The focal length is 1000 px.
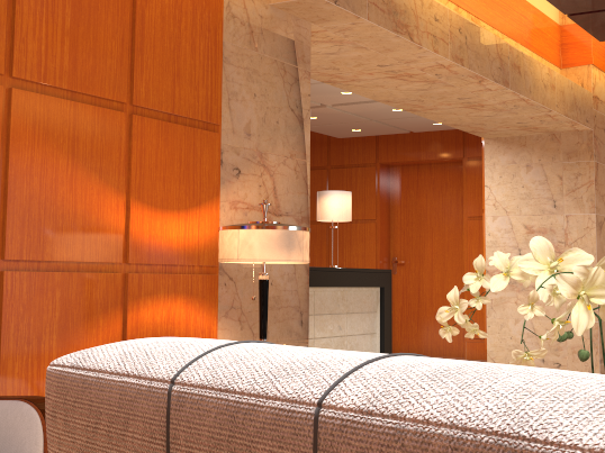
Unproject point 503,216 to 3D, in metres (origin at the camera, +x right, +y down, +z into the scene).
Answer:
(2.36, -0.12, 11.75)

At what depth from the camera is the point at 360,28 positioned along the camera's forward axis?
22.2 ft

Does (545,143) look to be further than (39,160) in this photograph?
Yes

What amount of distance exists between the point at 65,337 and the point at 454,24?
4521 mm

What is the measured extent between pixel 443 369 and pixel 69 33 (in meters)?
4.37

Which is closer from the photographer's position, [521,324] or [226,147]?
[226,147]

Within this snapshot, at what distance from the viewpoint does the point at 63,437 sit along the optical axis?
30.0 inches

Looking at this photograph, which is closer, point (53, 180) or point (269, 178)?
point (53, 180)

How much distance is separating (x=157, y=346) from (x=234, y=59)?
525cm

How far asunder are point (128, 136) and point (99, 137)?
0.78 feet

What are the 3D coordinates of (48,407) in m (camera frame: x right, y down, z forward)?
(-0.20, 0.14, 0.78)

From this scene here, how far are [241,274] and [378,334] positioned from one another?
513cm

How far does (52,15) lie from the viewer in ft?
14.9

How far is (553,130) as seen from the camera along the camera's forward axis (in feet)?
37.1

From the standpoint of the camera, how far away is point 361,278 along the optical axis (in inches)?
409

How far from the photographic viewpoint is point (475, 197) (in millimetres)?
13344

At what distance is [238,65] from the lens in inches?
232

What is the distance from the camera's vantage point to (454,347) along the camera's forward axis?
13.8 meters

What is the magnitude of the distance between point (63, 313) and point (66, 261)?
236 mm

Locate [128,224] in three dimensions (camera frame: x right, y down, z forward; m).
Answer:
(-0.87, -0.01, 4.98)

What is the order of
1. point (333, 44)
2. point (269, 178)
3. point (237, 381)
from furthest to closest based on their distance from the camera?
point (333, 44), point (269, 178), point (237, 381)

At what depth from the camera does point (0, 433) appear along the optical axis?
3573mm

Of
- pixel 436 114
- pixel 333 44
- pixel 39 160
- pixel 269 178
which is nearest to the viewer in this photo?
pixel 39 160
